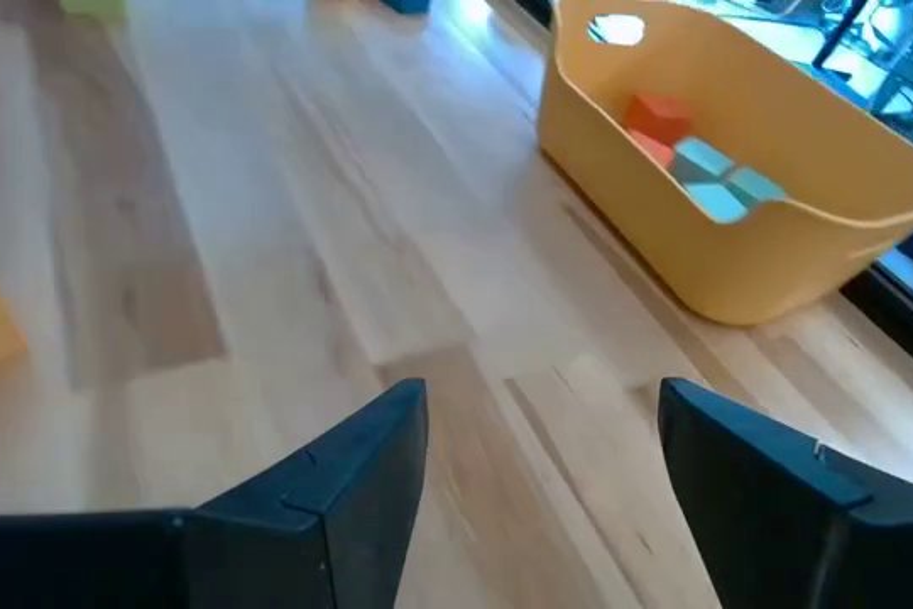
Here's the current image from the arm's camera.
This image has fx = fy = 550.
**Question:** Suppose the lens faces south horizontally: is the red block at (658, 115) more to the west or east of the image centre?
A: east
B: west
**Answer:** B

**Question:** If you cut the photo in half but wanted to keep the red block at (658, 115), which half would you throw away, left or right?
A: right
B: left
**Answer:** B

